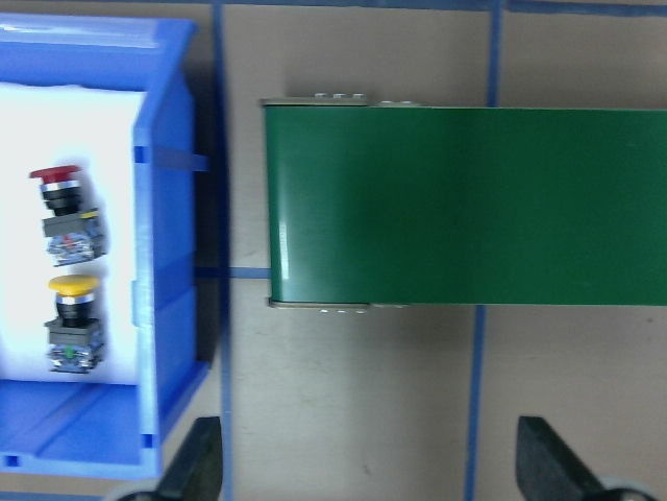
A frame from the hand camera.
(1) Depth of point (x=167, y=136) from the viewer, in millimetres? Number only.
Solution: 350
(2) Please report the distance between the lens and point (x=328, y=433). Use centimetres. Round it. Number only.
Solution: 47
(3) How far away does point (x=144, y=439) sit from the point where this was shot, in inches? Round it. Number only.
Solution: 13
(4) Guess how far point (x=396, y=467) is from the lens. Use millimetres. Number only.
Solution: 477
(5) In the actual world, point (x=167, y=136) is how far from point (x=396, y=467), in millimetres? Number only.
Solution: 370
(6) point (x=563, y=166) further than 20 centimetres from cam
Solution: yep
